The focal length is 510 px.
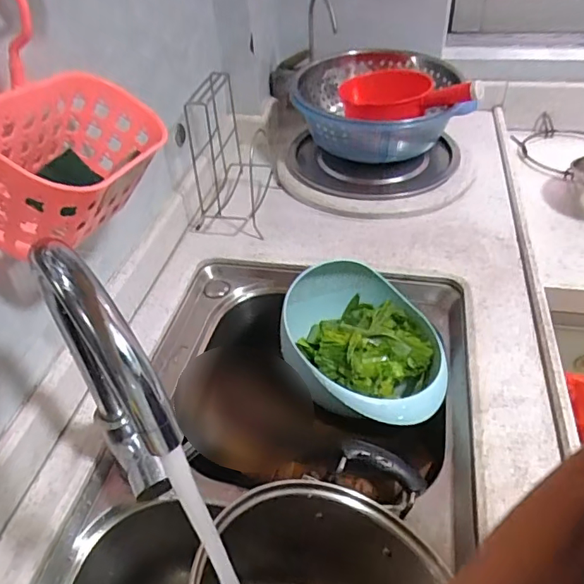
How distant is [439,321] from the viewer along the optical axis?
748mm

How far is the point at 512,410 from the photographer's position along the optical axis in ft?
1.88

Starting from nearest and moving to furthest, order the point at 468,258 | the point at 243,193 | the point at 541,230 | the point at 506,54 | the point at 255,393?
the point at 255,393
the point at 468,258
the point at 541,230
the point at 243,193
the point at 506,54

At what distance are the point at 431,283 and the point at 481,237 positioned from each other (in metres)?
0.13

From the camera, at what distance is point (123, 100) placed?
0.53 m

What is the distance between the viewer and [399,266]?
0.77 m

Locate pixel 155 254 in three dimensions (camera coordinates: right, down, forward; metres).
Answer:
(-0.207, -0.057, 0.771)

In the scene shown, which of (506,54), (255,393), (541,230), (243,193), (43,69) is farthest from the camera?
(506,54)

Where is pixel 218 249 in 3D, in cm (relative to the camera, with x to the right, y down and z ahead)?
(-11.9, -6.9, 81.9)

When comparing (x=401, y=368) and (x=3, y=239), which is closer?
(x=3, y=239)

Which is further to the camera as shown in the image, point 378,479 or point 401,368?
point 401,368

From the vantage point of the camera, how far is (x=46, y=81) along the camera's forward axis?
1.530 feet

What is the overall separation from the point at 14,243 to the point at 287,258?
43.2 cm

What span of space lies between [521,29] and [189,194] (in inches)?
33.00

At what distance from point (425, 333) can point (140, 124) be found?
18.06 inches

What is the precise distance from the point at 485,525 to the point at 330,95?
2.717 feet

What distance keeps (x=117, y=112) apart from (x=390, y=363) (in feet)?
1.43

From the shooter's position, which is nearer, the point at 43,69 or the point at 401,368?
the point at 43,69

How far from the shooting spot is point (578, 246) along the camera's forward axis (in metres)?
0.85

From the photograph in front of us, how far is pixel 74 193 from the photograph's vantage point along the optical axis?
40.2 centimetres

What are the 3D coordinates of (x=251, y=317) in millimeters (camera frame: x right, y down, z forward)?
(-62, 40, 785)

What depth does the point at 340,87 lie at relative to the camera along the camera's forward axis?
1004 millimetres

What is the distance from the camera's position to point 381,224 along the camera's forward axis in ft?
2.80
